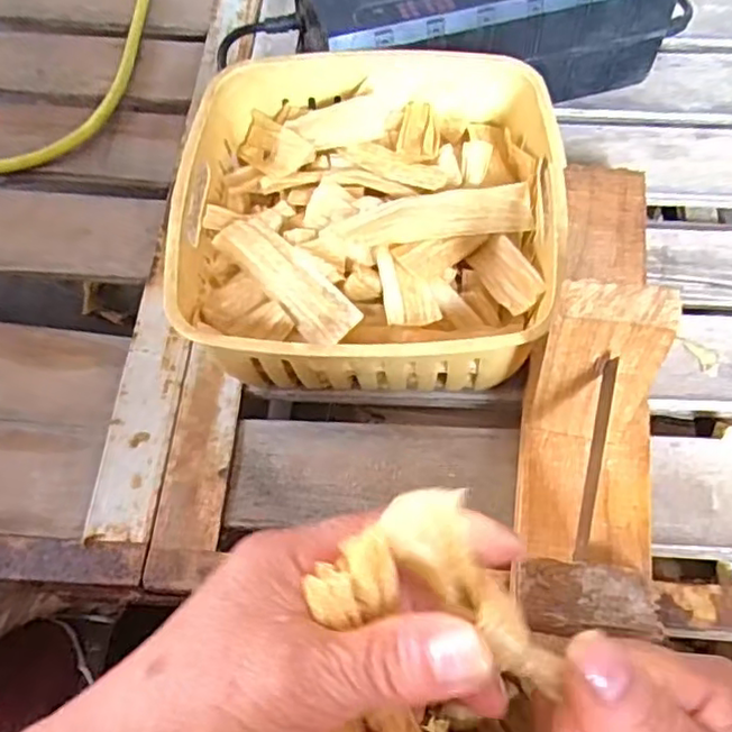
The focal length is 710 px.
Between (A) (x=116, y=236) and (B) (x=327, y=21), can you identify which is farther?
(A) (x=116, y=236)

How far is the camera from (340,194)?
358 mm

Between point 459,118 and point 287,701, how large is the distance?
323 millimetres

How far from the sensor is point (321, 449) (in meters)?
0.369

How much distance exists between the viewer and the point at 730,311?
408mm

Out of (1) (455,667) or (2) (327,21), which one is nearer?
(1) (455,667)

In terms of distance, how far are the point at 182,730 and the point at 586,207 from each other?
333 millimetres

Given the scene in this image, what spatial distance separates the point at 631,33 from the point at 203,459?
356 mm

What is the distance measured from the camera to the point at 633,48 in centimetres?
44.1

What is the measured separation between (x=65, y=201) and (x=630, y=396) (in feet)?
1.134

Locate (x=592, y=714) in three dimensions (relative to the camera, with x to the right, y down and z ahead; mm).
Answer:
(63, 97, 196)

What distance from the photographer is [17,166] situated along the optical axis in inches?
17.74

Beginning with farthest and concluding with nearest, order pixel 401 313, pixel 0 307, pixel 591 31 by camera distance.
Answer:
pixel 0 307 > pixel 591 31 > pixel 401 313

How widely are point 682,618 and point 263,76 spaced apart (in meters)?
0.352

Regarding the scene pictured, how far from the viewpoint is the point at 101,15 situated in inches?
20.55

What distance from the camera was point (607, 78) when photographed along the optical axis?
457mm

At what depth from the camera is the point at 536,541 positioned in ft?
1.038

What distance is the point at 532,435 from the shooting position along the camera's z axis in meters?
0.341

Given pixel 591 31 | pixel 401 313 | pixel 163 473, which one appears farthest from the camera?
pixel 591 31

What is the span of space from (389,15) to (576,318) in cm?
23.1

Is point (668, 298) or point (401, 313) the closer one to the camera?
point (668, 298)

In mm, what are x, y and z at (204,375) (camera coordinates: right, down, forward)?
(-89, 5, 389)

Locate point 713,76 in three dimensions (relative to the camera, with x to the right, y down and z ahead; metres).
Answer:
(0.236, -0.196, 0.479)
